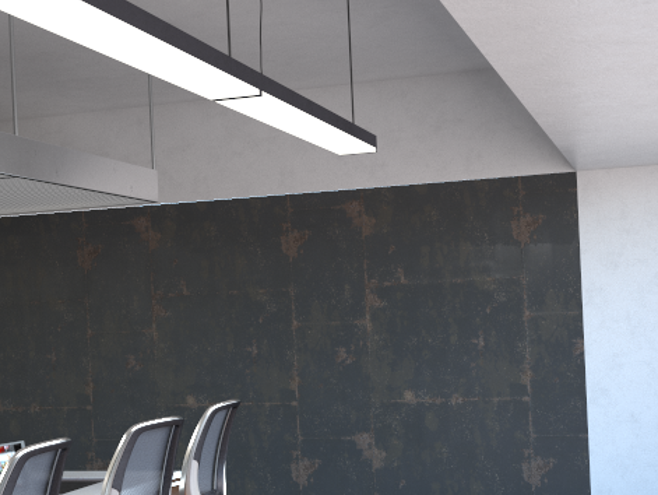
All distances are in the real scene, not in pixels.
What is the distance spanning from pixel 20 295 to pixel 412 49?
408 cm

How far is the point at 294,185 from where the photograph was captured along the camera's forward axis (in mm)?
9812

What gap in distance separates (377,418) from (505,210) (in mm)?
1854

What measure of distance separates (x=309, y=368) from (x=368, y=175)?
5.15 ft

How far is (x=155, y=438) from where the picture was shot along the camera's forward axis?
17.6 ft

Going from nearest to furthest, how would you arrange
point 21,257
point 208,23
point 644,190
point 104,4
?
point 104,4
point 208,23
point 644,190
point 21,257

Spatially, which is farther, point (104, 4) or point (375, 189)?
point (375, 189)

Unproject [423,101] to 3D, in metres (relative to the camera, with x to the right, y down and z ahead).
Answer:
(0.72, -1.10, 9.57)

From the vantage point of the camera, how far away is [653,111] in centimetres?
652

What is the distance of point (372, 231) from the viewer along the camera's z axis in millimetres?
9627

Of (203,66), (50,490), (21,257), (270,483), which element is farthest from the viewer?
(21,257)

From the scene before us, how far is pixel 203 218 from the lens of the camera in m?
10.0

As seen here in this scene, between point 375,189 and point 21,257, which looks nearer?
point 375,189

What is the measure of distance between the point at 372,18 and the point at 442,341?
2.84 m

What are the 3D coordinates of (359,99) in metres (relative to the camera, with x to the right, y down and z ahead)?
(0.23, -1.14, 9.70)

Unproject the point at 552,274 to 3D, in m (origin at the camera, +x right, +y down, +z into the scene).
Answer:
(1.64, 0.21, 9.25)

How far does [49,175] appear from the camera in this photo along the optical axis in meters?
6.11

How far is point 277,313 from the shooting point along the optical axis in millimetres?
9805

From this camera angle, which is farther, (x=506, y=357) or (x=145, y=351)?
(x=145, y=351)

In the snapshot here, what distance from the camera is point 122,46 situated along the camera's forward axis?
3.94 m

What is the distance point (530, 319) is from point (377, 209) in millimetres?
1428

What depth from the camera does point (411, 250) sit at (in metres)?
9.54

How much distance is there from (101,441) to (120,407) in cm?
34
